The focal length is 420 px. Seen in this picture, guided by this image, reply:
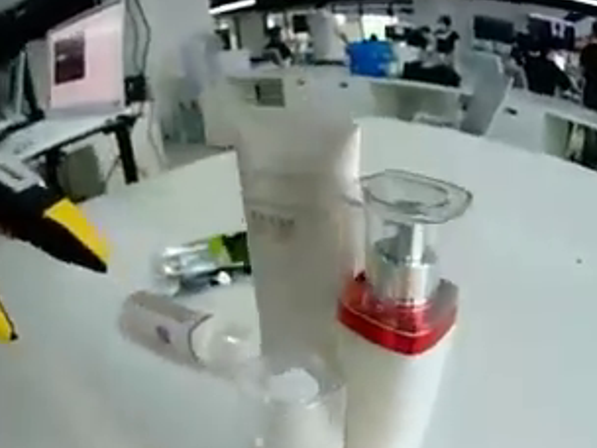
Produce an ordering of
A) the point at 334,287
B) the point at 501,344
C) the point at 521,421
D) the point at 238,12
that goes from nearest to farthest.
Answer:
the point at 334,287
the point at 521,421
the point at 501,344
the point at 238,12

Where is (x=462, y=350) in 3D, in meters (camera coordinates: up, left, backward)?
(-0.092, -0.133, -0.301)

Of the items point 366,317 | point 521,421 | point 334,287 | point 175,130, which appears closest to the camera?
point 366,317

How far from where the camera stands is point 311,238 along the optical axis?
0.528 feet

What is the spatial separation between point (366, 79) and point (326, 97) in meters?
0.35

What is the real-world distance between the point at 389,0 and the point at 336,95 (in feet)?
10.37

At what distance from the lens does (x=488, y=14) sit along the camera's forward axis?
173.60 inches

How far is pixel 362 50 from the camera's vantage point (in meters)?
2.73

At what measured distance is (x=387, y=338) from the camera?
0.434 ft

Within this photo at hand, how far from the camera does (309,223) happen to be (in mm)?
160

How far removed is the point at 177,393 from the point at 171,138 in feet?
14.46

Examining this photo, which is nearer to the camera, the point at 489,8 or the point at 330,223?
the point at 330,223

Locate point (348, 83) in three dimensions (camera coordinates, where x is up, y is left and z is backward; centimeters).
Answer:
(96.5, -36.4, -273.2)

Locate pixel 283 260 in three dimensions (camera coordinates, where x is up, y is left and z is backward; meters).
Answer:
(-0.015, 0.006, -0.172)

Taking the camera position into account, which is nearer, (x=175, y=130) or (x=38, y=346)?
(x=38, y=346)

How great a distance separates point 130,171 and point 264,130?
0.92m

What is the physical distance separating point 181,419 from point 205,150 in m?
3.92

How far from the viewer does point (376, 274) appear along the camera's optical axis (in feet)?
0.46

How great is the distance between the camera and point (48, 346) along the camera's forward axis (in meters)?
0.32

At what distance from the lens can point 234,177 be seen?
0.73 meters

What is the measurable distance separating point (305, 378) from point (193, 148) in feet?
13.89

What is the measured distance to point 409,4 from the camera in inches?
191.96

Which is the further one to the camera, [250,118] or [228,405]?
[228,405]
